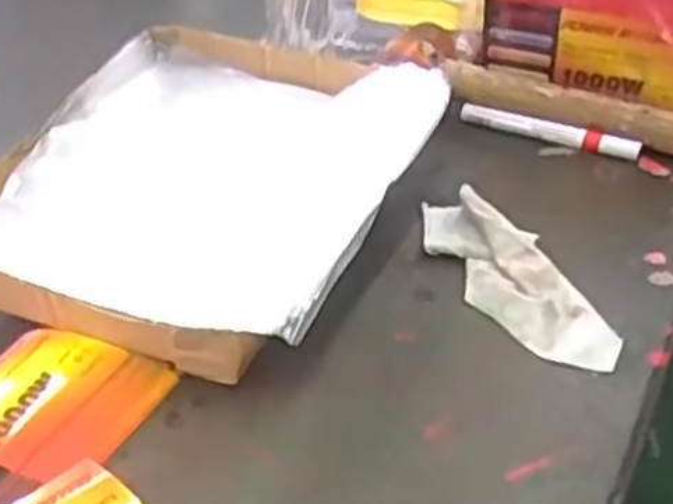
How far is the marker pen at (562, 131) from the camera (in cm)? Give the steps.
Edges: (460, 112), (640, 152)
Actual size parallel to the image plane ≈ 14.6 cm
Size in the image = √((640 − 460)² + (152 − 112)²) = 184 px
Focal length ≈ 990 px
Depth = focal length × actual size ÷ size in the image = 990 × 14.6 ÷ 184 = 78.6 cm
